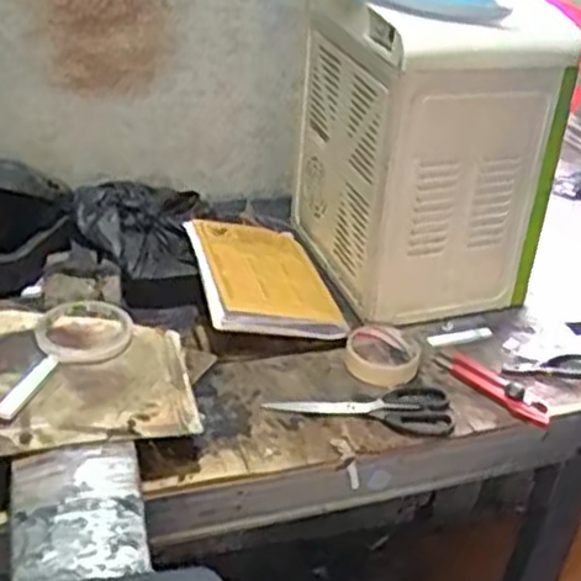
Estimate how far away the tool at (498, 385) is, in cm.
92.3
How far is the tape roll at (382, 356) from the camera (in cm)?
93.3
